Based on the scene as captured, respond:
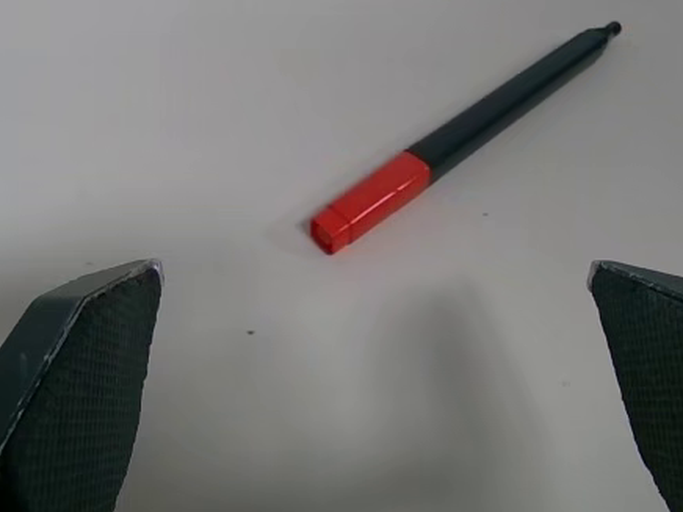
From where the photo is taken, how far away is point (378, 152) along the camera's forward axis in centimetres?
16.2

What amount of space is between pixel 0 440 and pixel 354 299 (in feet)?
0.290

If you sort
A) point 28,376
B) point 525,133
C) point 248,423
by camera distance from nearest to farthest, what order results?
point 28,376, point 248,423, point 525,133

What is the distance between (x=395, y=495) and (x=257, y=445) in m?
0.026

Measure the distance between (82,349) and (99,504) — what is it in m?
0.020

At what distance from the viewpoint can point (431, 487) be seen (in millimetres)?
116

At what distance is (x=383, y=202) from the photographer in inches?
5.66

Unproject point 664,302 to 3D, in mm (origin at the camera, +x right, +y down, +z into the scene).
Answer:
(42, 6, 83)

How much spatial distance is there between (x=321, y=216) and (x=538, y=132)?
0.238 feet

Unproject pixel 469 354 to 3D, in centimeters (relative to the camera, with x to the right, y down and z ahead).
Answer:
(2.7, 2.0, 13.2)

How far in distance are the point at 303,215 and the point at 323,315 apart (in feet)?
0.090

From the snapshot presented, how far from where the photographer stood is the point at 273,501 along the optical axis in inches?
4.30

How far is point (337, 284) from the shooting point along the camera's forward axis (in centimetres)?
13.9

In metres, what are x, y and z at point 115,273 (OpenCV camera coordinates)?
(-0.033, 0.002, 0.089)

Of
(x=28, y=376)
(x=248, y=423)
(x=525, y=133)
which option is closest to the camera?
(x=28, y=376)

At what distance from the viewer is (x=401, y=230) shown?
0.492ft

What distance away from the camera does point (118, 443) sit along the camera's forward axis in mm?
83

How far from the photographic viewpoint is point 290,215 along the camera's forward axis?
0.148 metres

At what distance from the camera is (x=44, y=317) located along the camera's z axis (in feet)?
0.233

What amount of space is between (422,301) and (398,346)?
0.042 ft

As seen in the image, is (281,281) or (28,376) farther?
(281,281)

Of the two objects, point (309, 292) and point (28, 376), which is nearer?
point (28, 376)
